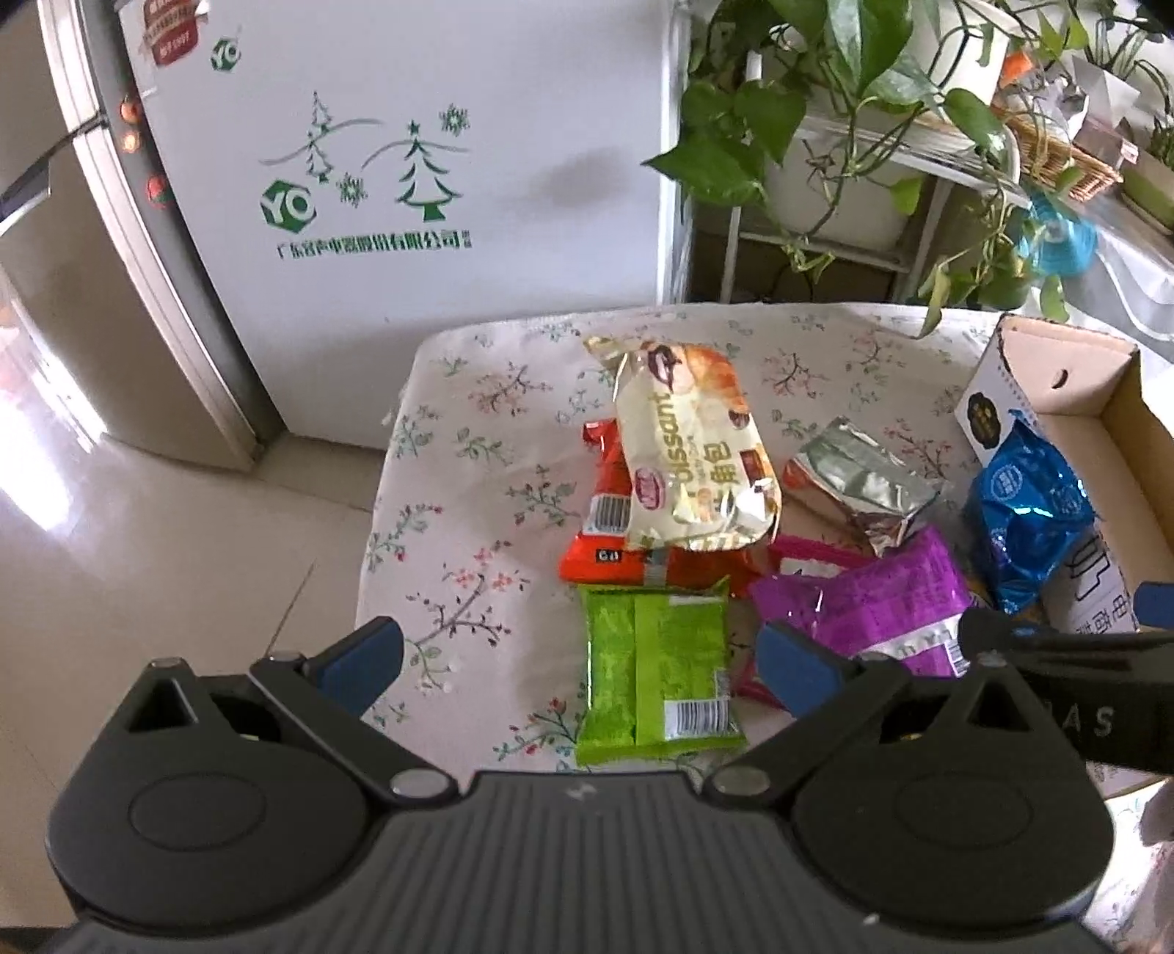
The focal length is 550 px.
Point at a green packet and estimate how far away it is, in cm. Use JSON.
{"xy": [658, 684], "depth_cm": 21.4}
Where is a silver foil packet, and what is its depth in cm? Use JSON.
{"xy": [841, 475], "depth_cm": 26.1}
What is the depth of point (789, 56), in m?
0.376
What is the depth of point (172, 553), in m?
0.625
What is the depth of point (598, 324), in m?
0.403
